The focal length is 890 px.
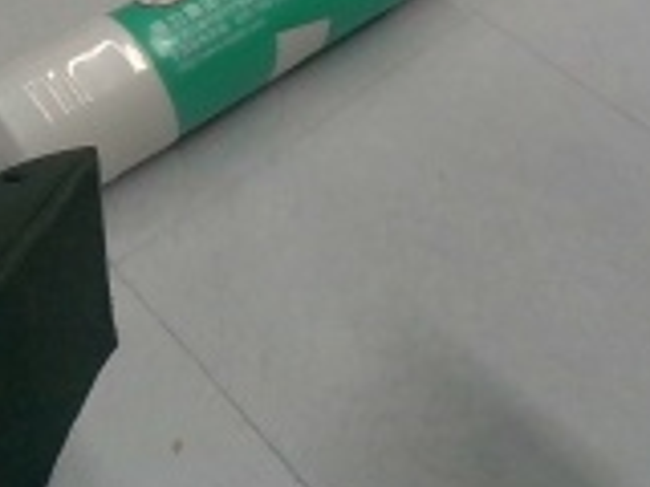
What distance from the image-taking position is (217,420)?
13.9cm

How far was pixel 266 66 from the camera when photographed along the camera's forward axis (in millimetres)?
159

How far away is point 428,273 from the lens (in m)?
0.152

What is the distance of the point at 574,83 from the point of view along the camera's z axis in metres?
0.174

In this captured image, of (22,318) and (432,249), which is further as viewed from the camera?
(432,249)

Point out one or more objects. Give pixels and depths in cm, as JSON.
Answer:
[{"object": "glue stick", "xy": [229, 14], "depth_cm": 15.3}]

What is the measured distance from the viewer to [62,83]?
145mm

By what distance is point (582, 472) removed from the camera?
5.30 inches

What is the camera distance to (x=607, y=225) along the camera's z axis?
15.7cm

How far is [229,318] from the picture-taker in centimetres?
14.8

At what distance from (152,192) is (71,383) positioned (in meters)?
0.078

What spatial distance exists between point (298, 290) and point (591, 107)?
0.227ft

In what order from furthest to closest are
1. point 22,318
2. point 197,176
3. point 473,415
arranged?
point 197,176 > point 473,415 > point 22,318

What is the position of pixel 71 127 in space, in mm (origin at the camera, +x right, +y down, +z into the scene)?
(-42, -19, 145)

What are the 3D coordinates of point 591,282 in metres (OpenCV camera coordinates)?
(0.045, 0.006, 0.151)

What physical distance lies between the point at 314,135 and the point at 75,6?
0.063 metres

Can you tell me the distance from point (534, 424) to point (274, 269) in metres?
0.049

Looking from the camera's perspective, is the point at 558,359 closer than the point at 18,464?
No
